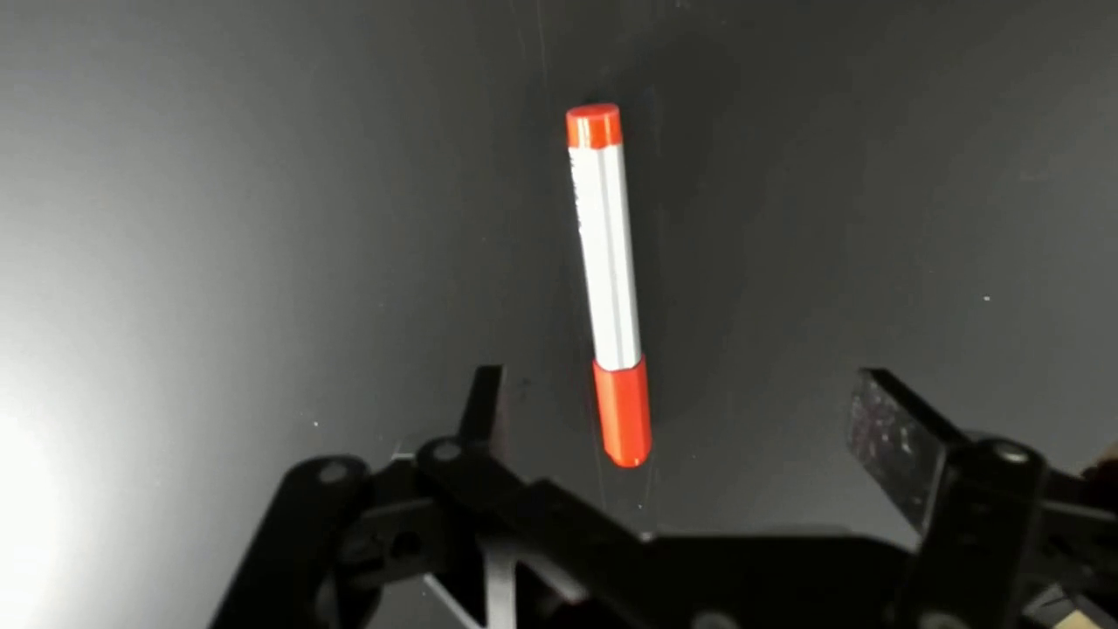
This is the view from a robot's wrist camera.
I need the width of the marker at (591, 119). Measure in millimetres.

Best guess: 16 mm.

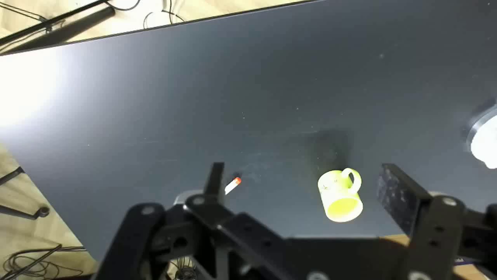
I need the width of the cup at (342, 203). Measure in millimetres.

Best guess: 87 mm.

